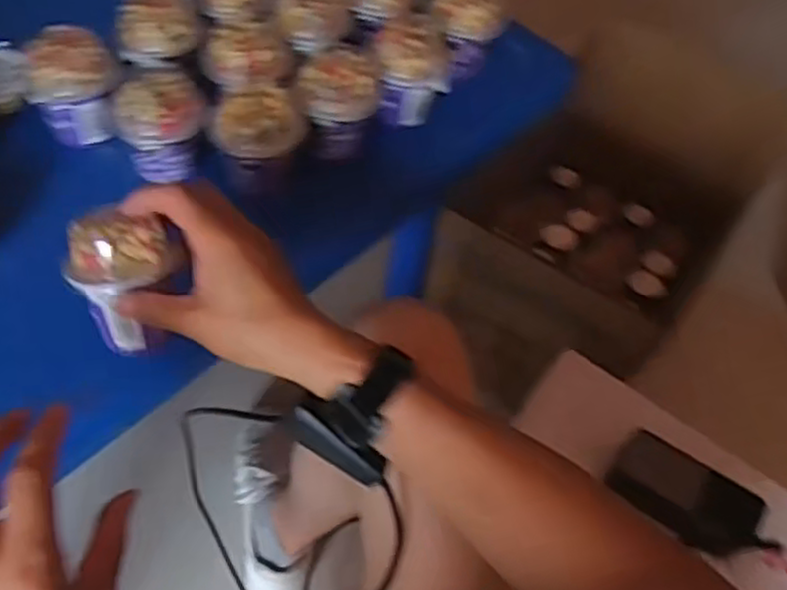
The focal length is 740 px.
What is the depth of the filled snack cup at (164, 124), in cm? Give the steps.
Endpoints: (163, 67), (163, 183)
Actual size ≈ 9.0 cm
Size in the image = 183 - 67 = 116 px
Depth = focal length · actual size / size in the image = 740 · 9.0 / 116 = 57.4 cm
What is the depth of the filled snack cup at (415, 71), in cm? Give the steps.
Endpoints: (406, 15), (418, 125)
Actual size ≈ 9.3 cm
Size in the image = √((418 - 406)² + (125 - 15)²) = 111 px
Depth = focal length · actual size / size in the image = 740 · 9.3 / 111 = 62.0 cm
